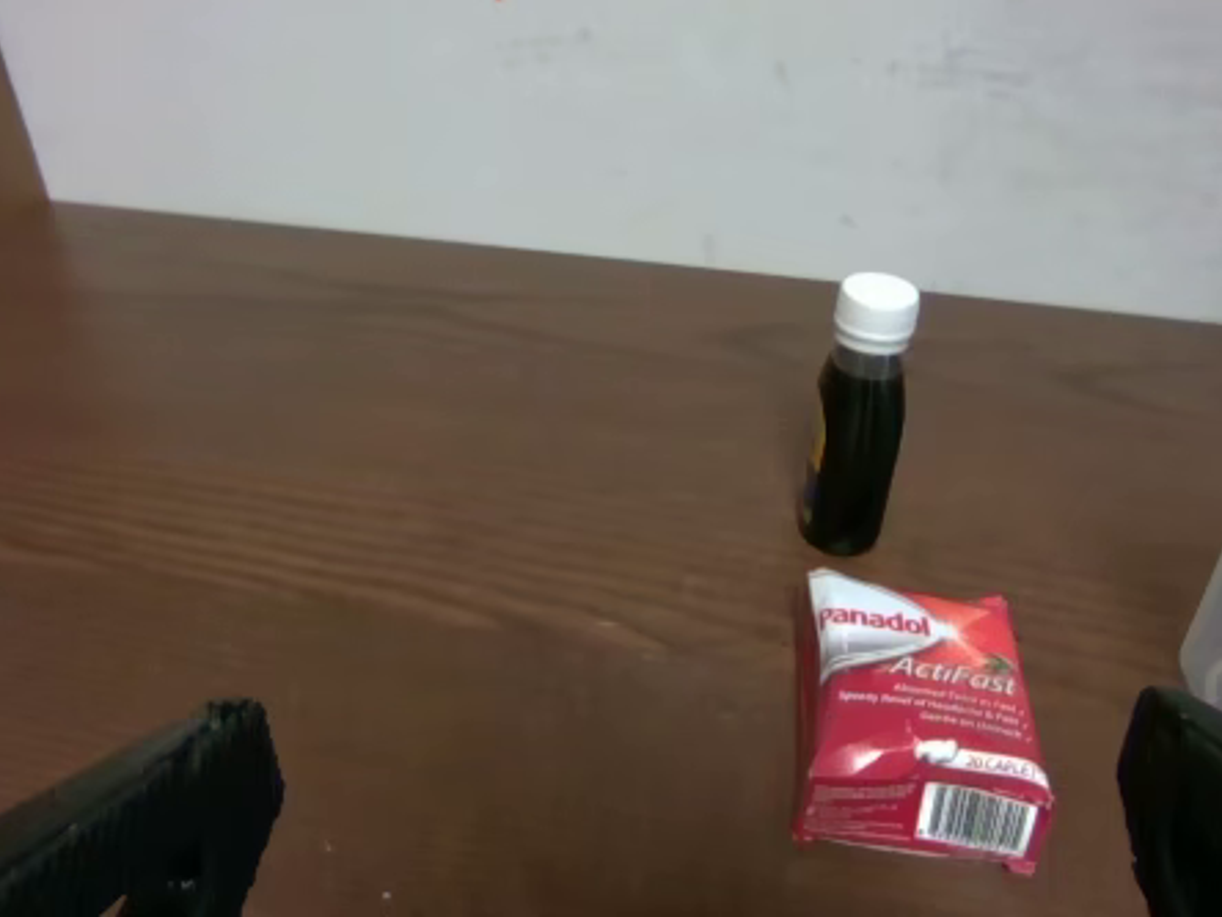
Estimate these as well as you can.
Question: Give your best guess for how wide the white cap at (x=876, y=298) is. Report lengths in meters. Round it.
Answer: approx. 0.03 meters

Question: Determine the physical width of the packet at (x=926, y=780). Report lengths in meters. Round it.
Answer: approx. 0.07 meters

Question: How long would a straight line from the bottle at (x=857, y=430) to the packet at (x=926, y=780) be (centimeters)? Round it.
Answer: approx. 13 centimeters

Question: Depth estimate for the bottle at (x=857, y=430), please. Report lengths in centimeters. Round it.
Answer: approx. 34 centimeters

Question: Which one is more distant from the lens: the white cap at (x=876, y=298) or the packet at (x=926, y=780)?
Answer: the white cap

